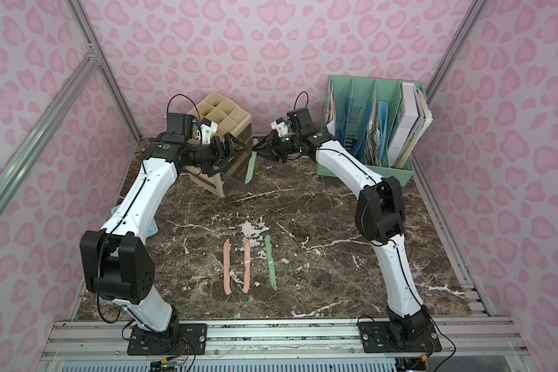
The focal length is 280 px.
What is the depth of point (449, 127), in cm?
102.3
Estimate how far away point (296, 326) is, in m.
0.783
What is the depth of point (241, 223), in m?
0.971
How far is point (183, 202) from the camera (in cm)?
103.0
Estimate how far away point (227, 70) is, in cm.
104.6
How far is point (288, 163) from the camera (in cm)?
114.1
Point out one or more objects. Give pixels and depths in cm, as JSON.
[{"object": "aluminium mounting rail", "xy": [69, 339], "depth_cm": 75.9}, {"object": "white book in rack", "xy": [415, 116], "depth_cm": 91.8}]
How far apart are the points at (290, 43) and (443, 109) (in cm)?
62.1
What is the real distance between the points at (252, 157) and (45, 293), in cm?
68.3
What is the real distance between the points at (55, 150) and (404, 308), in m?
0.986
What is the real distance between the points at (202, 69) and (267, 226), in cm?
60.6
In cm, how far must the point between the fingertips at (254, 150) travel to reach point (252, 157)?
2.4
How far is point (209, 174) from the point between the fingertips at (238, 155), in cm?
9.7
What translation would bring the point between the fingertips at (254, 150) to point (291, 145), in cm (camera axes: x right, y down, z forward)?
11.1, -1.2, -10.0
